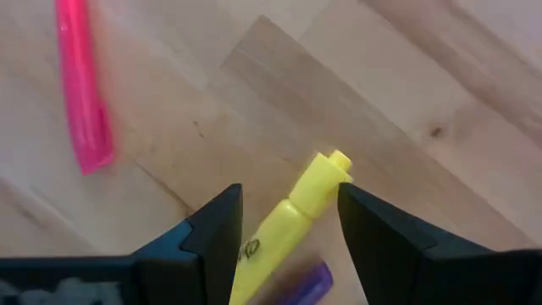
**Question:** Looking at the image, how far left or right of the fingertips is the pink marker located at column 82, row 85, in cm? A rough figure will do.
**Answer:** 9 centimeters to the left.

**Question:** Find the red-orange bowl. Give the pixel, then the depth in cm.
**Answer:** This image doesn't seem to have a red-orange bowl in it.

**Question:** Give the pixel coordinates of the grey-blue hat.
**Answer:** This image doesn't seem to have a grey-blue hat in it.

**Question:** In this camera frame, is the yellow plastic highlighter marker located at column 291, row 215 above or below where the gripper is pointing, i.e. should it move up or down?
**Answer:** Down.

